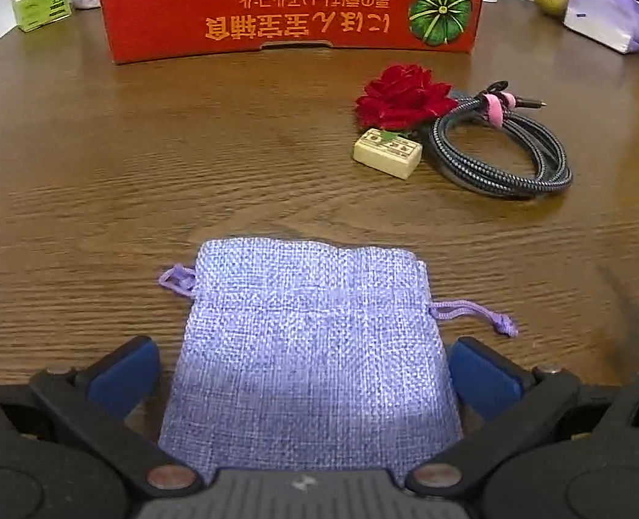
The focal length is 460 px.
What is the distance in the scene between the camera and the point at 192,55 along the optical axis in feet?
1.138

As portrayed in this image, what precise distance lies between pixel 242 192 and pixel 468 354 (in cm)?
13.7

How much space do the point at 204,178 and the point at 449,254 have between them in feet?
0.419

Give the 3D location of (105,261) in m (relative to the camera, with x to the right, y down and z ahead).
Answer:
(-0.095, 0.002, 0.186)

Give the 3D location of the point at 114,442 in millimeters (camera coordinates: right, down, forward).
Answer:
(-34, 32, 67)

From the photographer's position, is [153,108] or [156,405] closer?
[156,405]

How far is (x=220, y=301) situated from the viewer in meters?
0.165

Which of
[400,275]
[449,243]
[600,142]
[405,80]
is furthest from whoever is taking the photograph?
[600,142]

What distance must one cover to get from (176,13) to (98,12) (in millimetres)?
275

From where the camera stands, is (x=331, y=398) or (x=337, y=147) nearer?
(x=331, y=398)

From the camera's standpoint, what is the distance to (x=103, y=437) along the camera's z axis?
68mm

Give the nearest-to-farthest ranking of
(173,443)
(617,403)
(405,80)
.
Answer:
1. (617,403)
2. (173,443)
3. (405,80)

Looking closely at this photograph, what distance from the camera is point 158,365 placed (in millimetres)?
139

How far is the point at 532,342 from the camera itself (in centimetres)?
16.3

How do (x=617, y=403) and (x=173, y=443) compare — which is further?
(x=173, y=443)

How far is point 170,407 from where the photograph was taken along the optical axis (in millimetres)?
138

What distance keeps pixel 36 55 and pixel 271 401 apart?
0.460 m

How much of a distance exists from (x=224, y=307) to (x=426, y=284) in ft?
0.258

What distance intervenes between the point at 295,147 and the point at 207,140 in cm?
5.3

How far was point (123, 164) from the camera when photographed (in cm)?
23.8

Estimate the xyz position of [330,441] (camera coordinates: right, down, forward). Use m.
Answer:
(0.004, 0.055, 0.130)

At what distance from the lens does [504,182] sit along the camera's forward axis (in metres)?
0.213

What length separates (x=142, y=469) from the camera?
0.061 meters
